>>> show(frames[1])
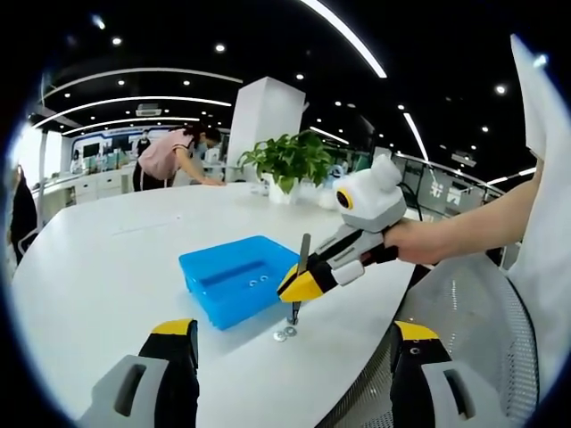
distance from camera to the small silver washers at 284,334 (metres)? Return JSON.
{"answer_m": 0.214}
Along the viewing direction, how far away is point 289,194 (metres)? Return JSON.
{"answer_m": 0.808}
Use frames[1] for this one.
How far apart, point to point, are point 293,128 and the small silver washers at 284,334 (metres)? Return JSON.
{"answer_m": 3.586}
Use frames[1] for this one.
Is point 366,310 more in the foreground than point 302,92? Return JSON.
{"answer": true}
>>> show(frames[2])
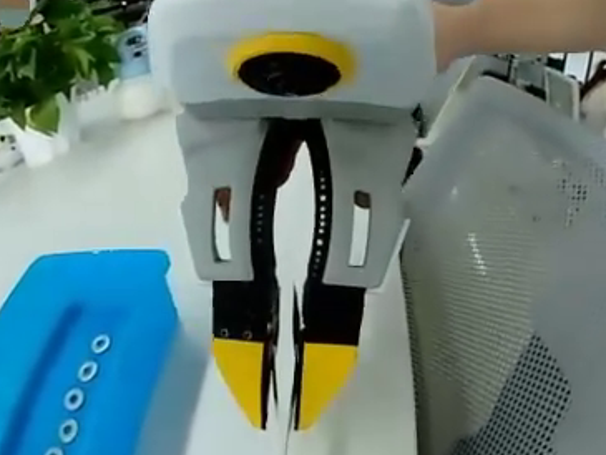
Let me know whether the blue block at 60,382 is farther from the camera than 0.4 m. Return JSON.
{"answer": false}
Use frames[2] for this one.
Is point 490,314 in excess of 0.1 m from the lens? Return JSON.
{"answer": true}
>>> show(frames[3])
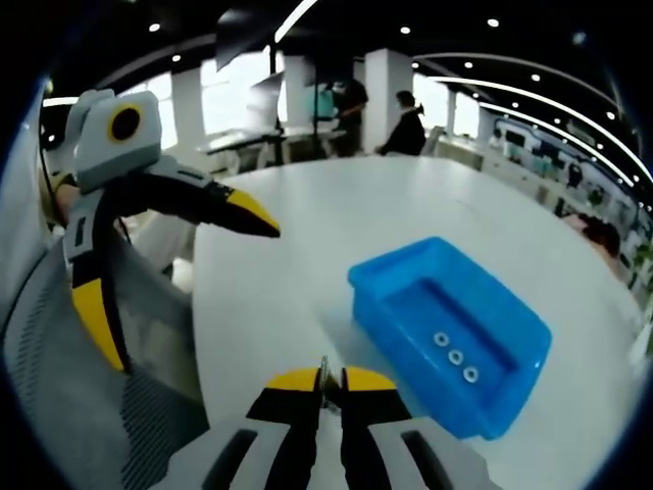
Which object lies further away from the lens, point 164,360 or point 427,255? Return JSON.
{"answer": "point 427,255"}
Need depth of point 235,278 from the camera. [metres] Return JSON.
{"answer_m": 0.244}
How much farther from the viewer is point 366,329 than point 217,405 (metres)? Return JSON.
{"answer_m": 0.057}
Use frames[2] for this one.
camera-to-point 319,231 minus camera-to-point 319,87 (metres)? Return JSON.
{"answer_m": 0.048}
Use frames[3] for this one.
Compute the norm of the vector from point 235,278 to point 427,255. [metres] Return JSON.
{"answer_m": 0.223}
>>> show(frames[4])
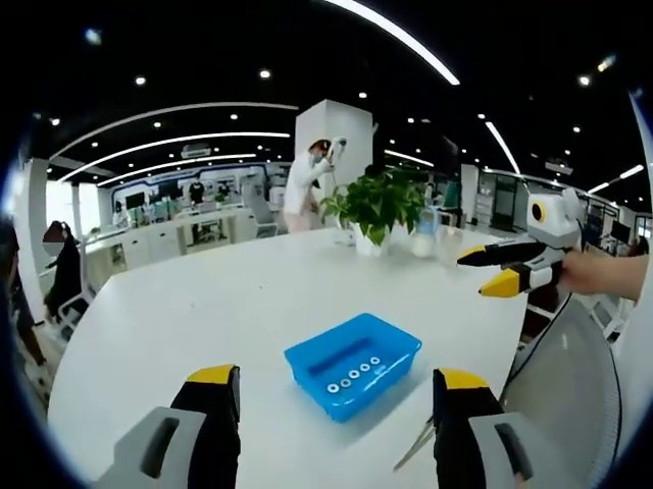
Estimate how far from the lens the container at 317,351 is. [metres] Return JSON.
{"answer_m": 0.306}
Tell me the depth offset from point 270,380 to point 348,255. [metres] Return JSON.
{"answer_m": 0.570}
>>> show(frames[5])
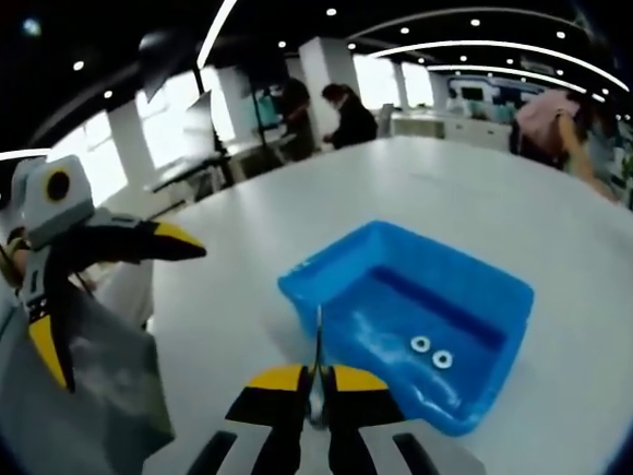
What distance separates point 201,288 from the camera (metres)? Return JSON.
{"answer_m": 0.276}
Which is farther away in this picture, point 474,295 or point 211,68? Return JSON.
{"answer": "point 211,68"}
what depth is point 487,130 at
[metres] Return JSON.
{"answer_m": 1.756}
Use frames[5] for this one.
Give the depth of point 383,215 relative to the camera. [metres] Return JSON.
{"answer_m": 0.350}
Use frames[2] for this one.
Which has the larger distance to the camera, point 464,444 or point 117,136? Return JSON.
{"answer": "point 117,136"}
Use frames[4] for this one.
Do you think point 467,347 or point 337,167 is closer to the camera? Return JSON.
{"answer": "point 467,347"}
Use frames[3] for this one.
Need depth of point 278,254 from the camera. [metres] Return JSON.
{"answer_m": 0.280}
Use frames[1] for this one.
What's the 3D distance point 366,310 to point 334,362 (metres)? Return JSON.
{"answer_m": 0.118}
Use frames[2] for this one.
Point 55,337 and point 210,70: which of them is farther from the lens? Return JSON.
{"answer": "point 55,337"}
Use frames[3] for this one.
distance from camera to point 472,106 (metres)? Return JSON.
{"answer_m": 3.448}
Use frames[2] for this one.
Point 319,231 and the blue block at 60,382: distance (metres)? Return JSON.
{"answer_m": 0.203}
